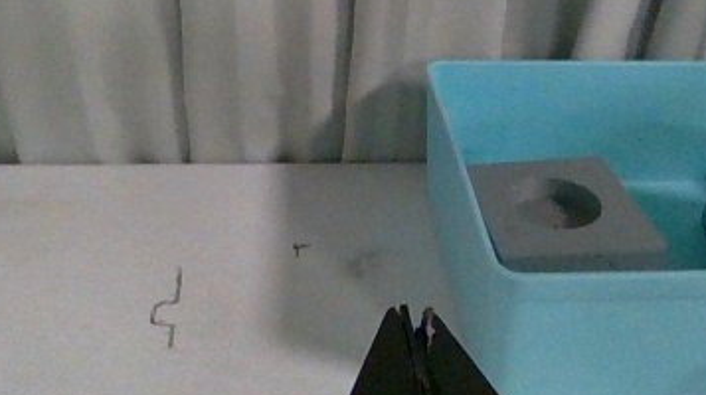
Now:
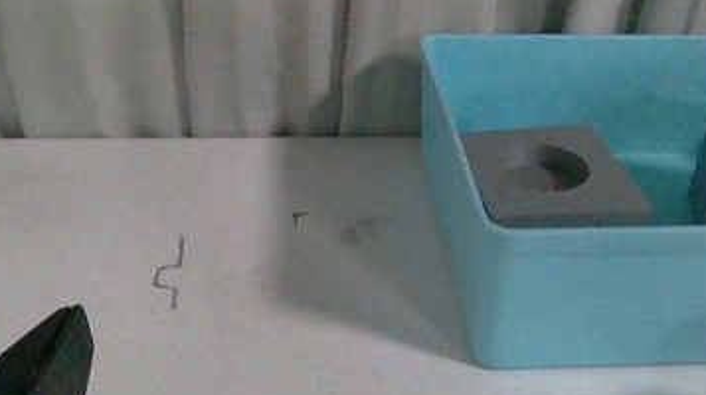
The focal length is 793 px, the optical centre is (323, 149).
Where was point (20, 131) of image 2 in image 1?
[16, 157]
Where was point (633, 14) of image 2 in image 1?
[644, 39]
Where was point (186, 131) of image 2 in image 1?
[185, 157]
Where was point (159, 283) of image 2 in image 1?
[155, 320]
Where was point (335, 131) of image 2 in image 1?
[337, 157]
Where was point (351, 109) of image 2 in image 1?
[354, 135]
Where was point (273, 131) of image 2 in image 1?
[274, 157]
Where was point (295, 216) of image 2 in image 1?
[296, 248]
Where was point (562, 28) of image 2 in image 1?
[571, 53]
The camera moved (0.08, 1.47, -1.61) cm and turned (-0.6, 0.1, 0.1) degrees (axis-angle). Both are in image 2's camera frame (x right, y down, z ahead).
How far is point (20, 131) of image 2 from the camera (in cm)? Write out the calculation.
In image 1: (16, 157)
Lens distortion: small
Without the rotation = (16, 157) rotated by (0.6, -0.1, -0.1) degrees = (14, 149)
Disparity in y = 149 − 131 = 18 px
Pixels from centre = 149 − 149 = 0 px
Depth = (focal length × move down − pixels from centre × move ahead) ÷ disparity = (793 × 1.47 − 0 × (-1.61)) ÷ 18 = (1165.71 − 0) ÷ 18 = 1165.71 ÷ 18 = 64.8 cm
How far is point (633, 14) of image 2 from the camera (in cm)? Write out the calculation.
In image 1: (644, 39)
Lens distortion: small
Without the rotation = (644, 39) rotated by (0.6, -0.1, -0.1) degrees = (643, 30)
Disparity in y = 30 − 14 = 16 px
Pixels from centre = 30 − 149 = -119 px
Depth = (focal length × move down − pixels from centre × move ahead) ÷ disparity = (793 × 1.47 − (-119) × (-1.61)) ÷ 16 = (1165.71 − 191.59) ÷ 16 = 974.12 ÷ 16 = 60.9 cm
